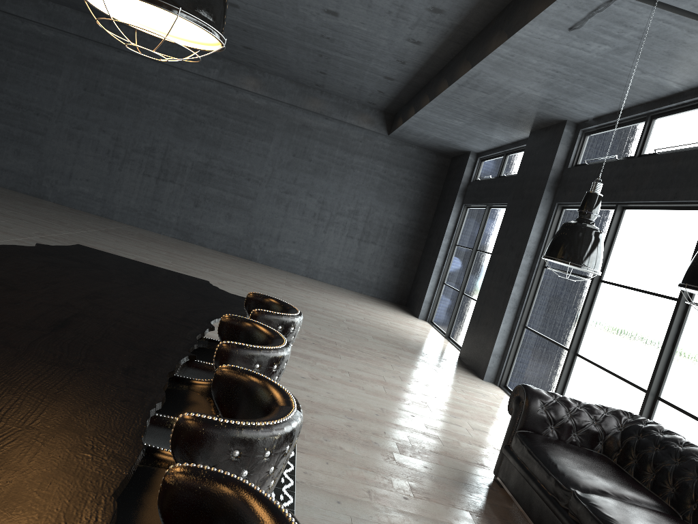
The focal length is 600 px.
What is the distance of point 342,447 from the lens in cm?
444

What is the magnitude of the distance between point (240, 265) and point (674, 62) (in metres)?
9.44

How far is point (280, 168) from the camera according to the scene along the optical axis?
14.4 m

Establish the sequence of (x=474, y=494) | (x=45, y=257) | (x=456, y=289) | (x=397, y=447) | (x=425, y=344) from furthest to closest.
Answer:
(x=456, y=289), (x=425, y=344), (x=397, y=447), (x=474, y=494), (x=45, y=257)

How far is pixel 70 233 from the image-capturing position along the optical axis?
1035 centimetres

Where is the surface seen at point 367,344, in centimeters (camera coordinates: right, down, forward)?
(26, 126, 862)

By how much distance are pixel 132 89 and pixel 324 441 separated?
11.9m

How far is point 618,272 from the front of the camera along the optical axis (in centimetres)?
648

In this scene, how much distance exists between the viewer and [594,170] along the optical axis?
7510mm

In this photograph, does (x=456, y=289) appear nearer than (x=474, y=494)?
No

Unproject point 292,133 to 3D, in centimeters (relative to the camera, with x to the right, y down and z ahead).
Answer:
(-134, -291, 1437)

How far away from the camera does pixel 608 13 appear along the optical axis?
16.1 ft

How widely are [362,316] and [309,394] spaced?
5.71 meters

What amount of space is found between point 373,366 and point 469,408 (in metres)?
1.26

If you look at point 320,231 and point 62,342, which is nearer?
point 62,342

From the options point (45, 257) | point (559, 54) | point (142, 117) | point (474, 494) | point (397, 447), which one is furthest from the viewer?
point (142, 117)

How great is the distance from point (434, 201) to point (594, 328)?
843 cm

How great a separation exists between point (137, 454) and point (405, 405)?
4.85 m

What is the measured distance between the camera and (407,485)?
13.5 ft

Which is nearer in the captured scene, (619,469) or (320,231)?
(619,469)

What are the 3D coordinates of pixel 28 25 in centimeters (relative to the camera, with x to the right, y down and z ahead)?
(-726, -522, 1370)

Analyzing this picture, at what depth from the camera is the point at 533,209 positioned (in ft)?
28.3

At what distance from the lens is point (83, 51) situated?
1384 cm
